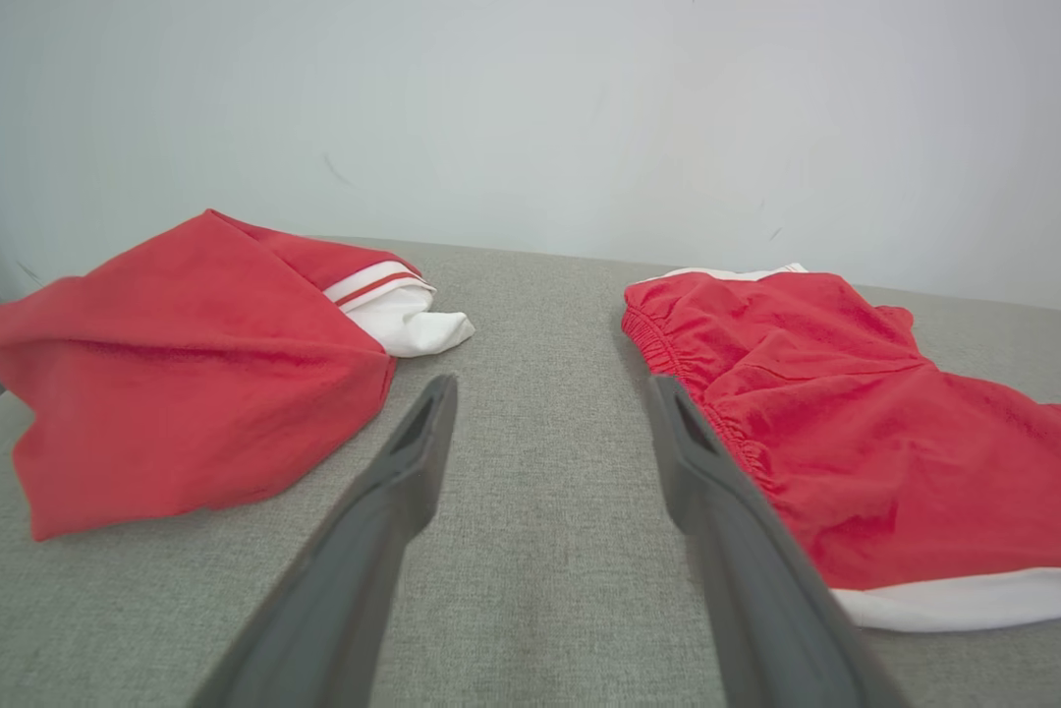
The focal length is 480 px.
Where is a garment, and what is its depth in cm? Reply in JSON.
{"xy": [195, 362], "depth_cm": 19.4}
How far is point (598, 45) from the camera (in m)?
0.511
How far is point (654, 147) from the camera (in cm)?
56.7
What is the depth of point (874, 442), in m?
0.254
